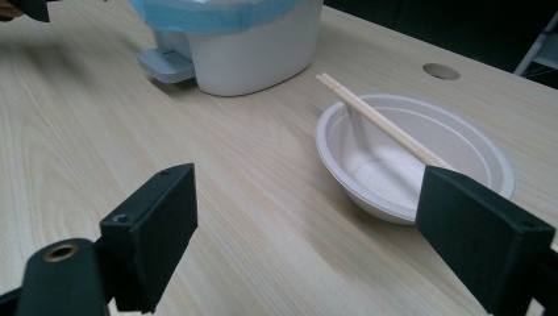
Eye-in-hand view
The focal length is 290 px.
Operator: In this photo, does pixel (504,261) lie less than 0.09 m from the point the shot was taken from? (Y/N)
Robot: Y.
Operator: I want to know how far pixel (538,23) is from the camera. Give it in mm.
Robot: 1281 mm.
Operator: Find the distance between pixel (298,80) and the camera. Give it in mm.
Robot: 347 mm.
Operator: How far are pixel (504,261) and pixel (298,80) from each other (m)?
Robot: 0.306 m.
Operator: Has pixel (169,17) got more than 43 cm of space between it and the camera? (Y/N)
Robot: N.
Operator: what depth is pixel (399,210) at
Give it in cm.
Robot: 15.8 cm.
